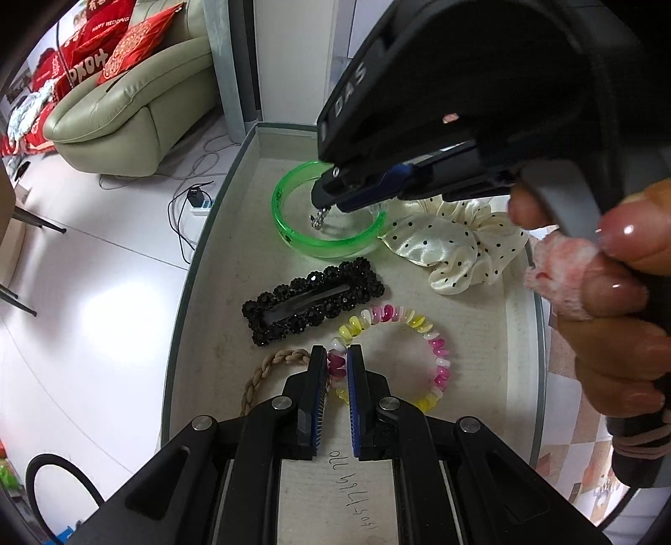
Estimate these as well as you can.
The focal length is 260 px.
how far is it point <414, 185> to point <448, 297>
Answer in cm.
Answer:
7.9 centimetres
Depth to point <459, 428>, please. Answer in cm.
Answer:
6.5 centimetres
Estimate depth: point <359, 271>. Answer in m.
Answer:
0.153 metres
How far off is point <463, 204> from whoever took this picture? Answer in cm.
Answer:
16.2 centimetres
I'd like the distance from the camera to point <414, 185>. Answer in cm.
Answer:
12.0 centimetres
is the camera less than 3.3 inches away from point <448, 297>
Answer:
nope
